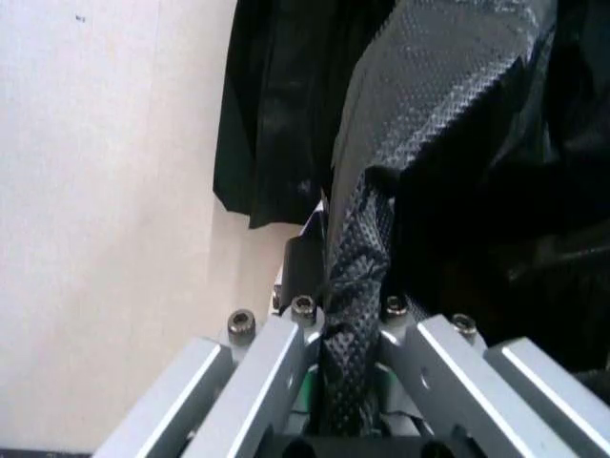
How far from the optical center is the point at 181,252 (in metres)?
0.357

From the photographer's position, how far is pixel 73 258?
0.341 meters

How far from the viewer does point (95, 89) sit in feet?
0.933

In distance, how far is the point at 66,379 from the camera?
1.305 ft

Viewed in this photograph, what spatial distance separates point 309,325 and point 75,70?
1.002ft

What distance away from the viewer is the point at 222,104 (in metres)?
0.284

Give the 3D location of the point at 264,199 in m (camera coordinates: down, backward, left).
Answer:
(-0.021, -0.281, 0.035)

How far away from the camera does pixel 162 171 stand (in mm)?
319

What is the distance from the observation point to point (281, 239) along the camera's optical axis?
37.3cm

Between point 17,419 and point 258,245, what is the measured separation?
14.68 inches

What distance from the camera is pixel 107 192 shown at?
32.0 centimetres

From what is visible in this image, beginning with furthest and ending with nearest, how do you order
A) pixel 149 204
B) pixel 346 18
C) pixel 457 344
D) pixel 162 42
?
pixel 149 204, pixel 162 42, pixel 346 18, pixel 457 344

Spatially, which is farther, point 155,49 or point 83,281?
point 83,281

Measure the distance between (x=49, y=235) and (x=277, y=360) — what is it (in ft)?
1.204

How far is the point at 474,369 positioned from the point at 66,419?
0.534 meters

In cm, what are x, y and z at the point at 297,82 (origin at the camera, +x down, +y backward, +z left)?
(-8.8, -24.4, 0.4)

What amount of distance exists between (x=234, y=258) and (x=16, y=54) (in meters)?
0.241

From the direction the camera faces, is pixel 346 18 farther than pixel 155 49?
No

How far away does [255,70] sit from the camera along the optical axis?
25.0 cm

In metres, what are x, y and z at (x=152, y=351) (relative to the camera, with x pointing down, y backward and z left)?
(0.118, -0.402, 0.196)

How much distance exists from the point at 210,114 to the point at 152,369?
0.272 meters

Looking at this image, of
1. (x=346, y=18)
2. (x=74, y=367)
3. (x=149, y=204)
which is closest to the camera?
(x=346, y=18)

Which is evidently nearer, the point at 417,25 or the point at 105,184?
the point at 417,25
